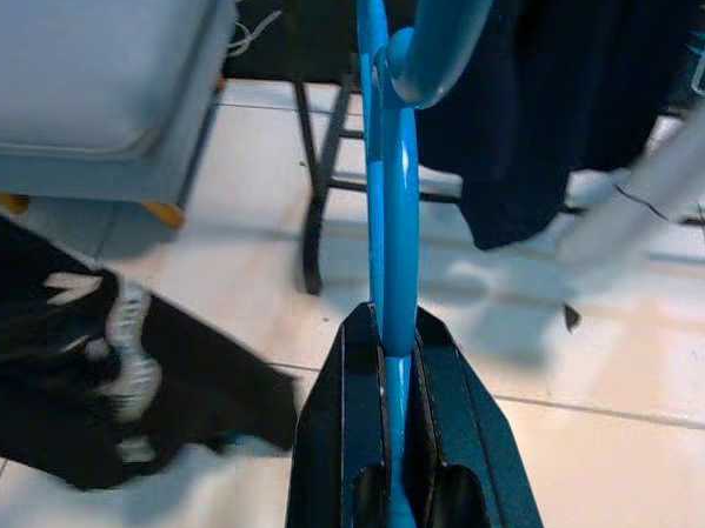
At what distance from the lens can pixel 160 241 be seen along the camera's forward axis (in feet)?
2.880

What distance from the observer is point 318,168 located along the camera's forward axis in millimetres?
740

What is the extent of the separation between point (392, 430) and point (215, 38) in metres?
0.964

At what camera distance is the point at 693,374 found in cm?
70.4

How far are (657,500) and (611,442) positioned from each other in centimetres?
8.2

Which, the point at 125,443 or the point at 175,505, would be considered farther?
the point at 175,505

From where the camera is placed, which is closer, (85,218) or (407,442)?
(407,442)

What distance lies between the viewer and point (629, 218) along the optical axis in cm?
48.5

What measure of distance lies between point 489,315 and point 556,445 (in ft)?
0.683

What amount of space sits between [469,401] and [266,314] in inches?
29.11

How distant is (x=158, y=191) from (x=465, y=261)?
51.6 cm

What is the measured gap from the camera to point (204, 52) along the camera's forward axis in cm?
82.7

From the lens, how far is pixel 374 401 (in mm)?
74

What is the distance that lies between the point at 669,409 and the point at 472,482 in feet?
2.559

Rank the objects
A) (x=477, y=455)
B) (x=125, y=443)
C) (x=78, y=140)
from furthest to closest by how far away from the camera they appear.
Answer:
(x=78, y=140) → (x=125, y=443) → (x=477, y=455)

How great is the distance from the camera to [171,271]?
0.846 meters

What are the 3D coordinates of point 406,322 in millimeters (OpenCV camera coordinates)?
(9, 10, 81)

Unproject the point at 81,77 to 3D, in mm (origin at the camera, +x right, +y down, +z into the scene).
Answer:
(-354, -244, 602)

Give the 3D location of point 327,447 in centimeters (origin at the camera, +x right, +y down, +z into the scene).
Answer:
(-0.4, 2.6, 6.8)

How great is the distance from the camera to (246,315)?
31.29 inches

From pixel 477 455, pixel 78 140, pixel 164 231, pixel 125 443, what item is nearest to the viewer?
pixel 477 455

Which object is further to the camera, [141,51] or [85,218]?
[85,218]

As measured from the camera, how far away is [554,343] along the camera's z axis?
0.738 m
